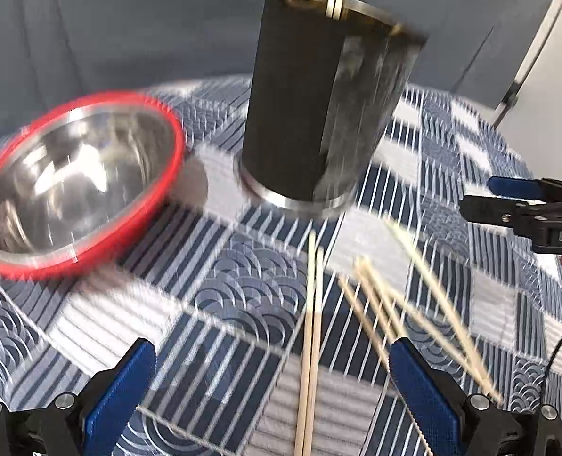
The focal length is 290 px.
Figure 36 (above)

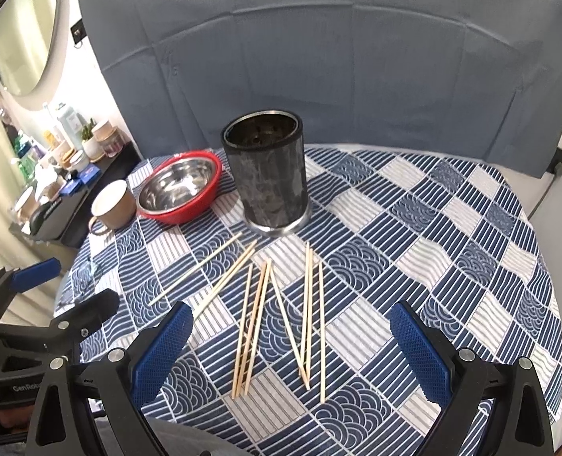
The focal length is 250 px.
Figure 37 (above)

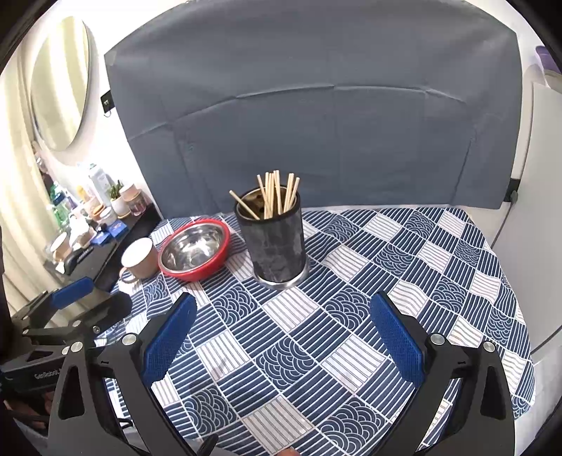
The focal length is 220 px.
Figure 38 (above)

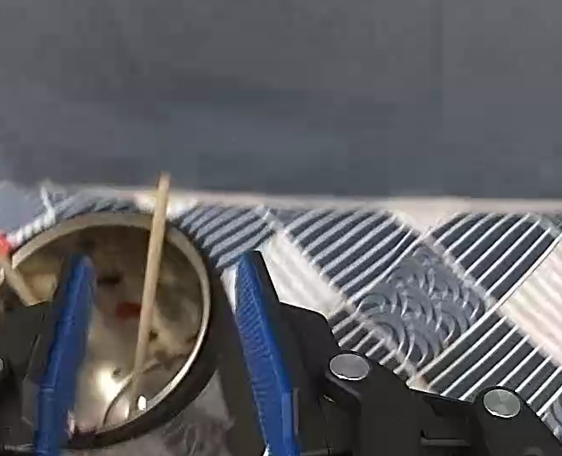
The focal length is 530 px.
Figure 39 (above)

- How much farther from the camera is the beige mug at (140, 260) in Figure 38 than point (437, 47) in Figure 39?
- 14.9 centimeters
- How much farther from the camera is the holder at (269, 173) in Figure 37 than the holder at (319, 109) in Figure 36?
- 13.0 centimeters
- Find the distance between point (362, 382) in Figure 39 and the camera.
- Approximately 8.6 centimeters
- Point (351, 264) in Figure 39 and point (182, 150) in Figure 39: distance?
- Approximately 15.2 centimeters
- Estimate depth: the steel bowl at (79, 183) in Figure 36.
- Approximately 21.3 centimeters
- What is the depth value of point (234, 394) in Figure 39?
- Approximately 20.2 centimeters
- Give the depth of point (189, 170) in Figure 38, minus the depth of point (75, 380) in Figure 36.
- 40.3 centimeters
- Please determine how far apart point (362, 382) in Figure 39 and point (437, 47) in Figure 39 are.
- Approximately 24.4 centimeters
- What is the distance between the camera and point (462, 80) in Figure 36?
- Approximately 50.4 centimeters
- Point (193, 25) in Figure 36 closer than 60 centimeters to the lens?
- Yes
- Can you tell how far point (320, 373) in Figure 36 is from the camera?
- Approximately 17.7 centimeters
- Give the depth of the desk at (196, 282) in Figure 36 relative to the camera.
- Approximately 19.9 centimeters
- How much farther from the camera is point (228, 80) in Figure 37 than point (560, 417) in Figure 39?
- 14.6 centimeters
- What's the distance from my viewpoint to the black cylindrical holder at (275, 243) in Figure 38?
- Approximately 33.2 centimeters
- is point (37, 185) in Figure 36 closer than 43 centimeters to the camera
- Yes
